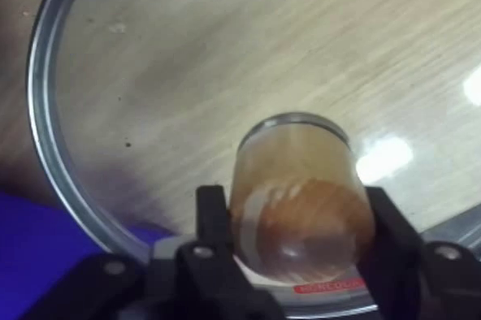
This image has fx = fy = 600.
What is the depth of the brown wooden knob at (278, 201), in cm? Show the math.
Actual size ≈ 3.5 cm
Edge pixels: (230, 208), (365, 189)
Size in pixels = √((365 - 230)² + (208 - 189)²) = 136 px
Depth = focal length · actual size / size in pixels = 600 · 3.5 / 136 = 15.4 cm
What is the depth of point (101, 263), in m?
0.12
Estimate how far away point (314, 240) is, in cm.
14.6
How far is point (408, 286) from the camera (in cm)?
13.4
